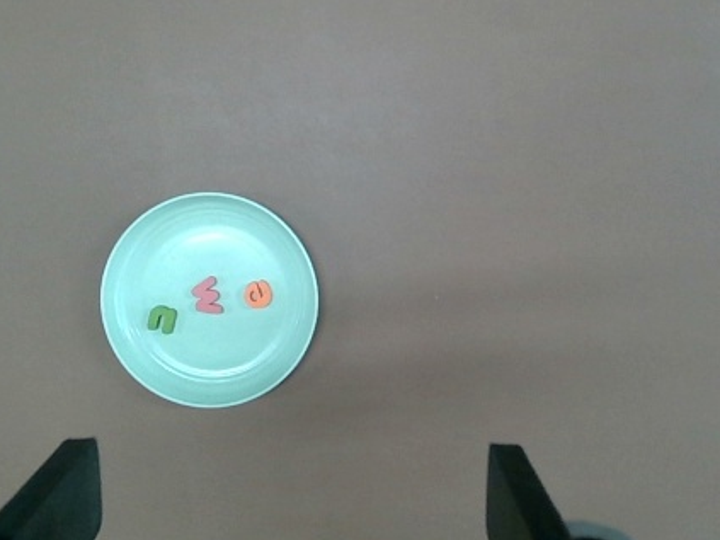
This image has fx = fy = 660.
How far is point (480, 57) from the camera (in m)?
0.623
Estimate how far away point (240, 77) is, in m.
0.620
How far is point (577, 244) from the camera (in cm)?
63.2
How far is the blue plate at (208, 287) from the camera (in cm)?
60.5
